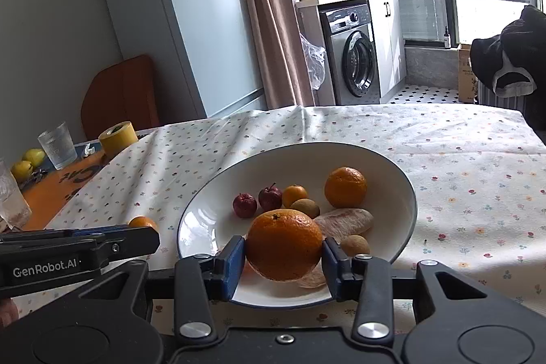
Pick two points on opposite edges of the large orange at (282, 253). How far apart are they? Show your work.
True span ≈ 3.4 cm
Edge pixels: (280, 280), (286, 209)
Span in pixels = √((286 − 280)² + (280 − 209)²) = 71 px
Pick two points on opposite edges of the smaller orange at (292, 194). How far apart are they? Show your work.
True span ≈ 2.4 cm
Edge pixels: (282, 200), (304, 188)
Span in pixels = √((304 − 282)² + (200 − 188)²) = 25 px
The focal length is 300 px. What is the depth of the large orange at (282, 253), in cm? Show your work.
Depth = focal length × true span ÷ span in pixels = 300 × 3.4 ÷ 71 = 14.4 cm
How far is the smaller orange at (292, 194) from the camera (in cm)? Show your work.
Depth = focal length × true span ÷ span in pixels = 300 × 2.4 ÷ 25 = 28.8 cm
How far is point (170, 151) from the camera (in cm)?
50.5
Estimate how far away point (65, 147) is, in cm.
60.2
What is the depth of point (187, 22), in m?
0.924
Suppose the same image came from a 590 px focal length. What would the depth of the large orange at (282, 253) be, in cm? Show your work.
Depth = focal length × true span ÷ span in pixels = 590 × 3.4 ÷ 71 = 28.3 cm
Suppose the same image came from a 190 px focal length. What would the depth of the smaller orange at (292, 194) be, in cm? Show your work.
Depth = focal length × true span ÷ span in pixels = 190 × 2.4 ÷ 25 = 18.2 cm
